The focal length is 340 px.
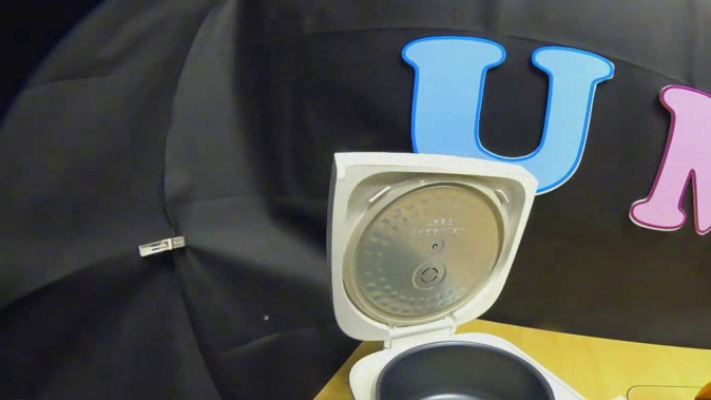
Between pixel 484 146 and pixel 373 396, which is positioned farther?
pixel 484 146

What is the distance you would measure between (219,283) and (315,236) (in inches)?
9.49

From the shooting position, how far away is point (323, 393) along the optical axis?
0.46 m

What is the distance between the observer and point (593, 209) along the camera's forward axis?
0.46 metres

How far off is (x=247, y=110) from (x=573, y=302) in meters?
0.81

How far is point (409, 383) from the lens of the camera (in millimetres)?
355

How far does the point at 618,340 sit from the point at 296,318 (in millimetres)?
756

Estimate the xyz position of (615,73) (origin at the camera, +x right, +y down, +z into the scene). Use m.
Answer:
(0.362, -0.260, 0.384)

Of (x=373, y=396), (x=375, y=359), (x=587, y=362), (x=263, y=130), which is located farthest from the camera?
(x=263, y=130)

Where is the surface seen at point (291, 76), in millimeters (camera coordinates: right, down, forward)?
(-143, -279, 629)

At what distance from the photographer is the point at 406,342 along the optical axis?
0.38 m

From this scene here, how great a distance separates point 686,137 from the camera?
0.34m

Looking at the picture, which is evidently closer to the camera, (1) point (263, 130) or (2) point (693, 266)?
(2) point (693, 266)

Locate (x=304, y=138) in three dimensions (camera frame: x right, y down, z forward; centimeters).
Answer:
(-10.5, -13.8, 65.7)

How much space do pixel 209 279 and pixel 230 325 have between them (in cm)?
12.7

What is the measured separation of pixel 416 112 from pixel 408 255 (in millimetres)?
307

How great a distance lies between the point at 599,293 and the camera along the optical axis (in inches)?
19.60

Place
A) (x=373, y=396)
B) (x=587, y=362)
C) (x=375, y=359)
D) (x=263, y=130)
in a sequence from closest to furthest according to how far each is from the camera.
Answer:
(x=373, y=396), (x=375, y=359), (x=587, y=362), (x=263, y=130)

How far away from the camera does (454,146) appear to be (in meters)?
0.54

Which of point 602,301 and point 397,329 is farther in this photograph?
point 602,301

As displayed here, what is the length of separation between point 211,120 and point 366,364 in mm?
610

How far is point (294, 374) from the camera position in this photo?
738mm

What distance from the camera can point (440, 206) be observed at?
13.33 inches
